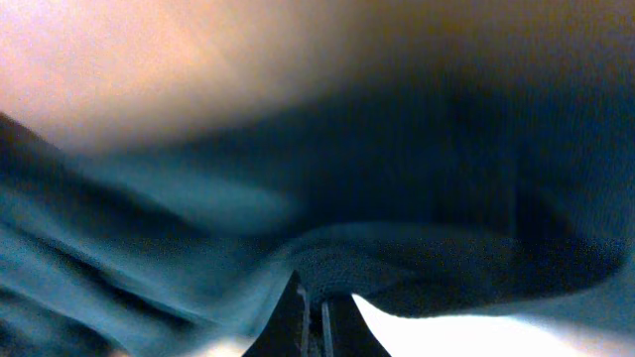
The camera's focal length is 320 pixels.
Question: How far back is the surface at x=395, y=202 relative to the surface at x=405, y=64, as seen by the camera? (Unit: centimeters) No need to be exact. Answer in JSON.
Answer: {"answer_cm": 2}

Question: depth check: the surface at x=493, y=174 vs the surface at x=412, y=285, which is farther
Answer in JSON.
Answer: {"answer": "surface at x=412, y=285"}

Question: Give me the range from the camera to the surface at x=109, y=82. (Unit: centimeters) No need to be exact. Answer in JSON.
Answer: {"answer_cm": 16}

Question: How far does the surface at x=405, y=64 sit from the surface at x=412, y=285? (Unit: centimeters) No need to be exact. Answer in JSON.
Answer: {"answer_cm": 10}

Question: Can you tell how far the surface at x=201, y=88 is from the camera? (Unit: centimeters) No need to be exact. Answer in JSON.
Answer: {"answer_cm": 15}

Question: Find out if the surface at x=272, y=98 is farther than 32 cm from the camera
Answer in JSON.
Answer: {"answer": false}

